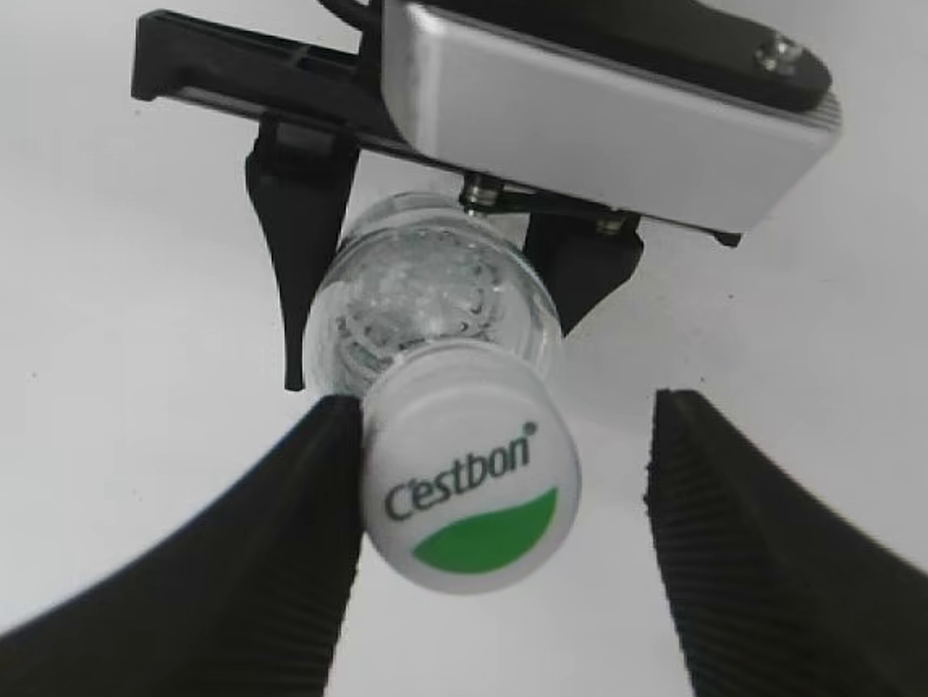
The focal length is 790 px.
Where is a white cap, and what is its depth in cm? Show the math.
Position in the image: (472, 481)
Edge pixels: (471, 342), (471, 592)
Size in the image = 592 - 342 = 250 px
True size ≈ 4.0 cm
Depth = focal length * true size / size in the image = 790 * 4.0 / 250 = 12.6 cm
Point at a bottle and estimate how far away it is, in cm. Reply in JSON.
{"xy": [432, 325], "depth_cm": 16.7}
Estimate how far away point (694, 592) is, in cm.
10.1
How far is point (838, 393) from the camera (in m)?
0.315
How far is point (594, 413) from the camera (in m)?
0.308
